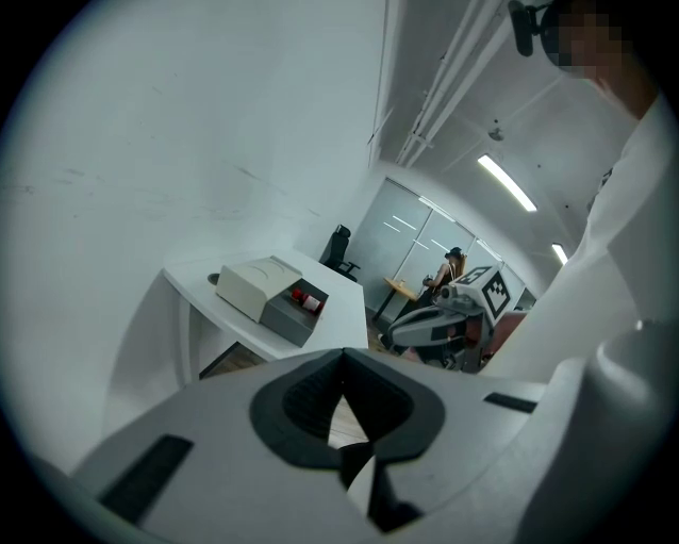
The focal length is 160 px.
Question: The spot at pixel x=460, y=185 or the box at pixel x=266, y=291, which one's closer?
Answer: The box at pixel x=266, y=291.

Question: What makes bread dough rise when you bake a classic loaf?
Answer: Yeast

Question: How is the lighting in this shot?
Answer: The room is lit by bright ceiling strip lights, while the corners of the fisheye image fade to black.

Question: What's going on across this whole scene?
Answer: A gripper with dark jaws points toward a white table against a pale wall, where a cream and grey container sits with a red and white item in it. Someone in white stands close by on the right, next to another device carrying black-and-white square markers. Farther back are a black office chair, a small wooden-topped table and a person in a dark cap near glass panels.

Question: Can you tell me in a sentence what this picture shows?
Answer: A fisheye view over a gripper's dark jaws shows a white table holding a box-like container with something red inside, with people and office furniture around the room.

